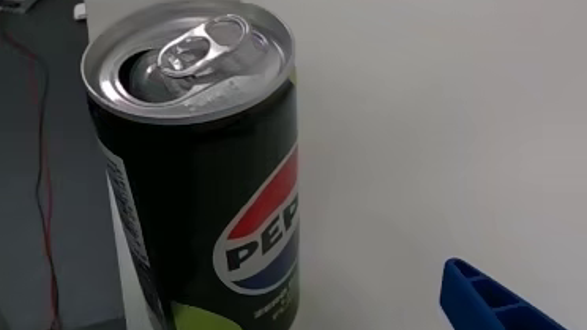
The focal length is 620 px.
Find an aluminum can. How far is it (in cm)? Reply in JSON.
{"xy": [204, 182], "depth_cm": 14.3}
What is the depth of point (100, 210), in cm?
138.4
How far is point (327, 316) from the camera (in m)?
0.205
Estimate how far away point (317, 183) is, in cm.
25.3
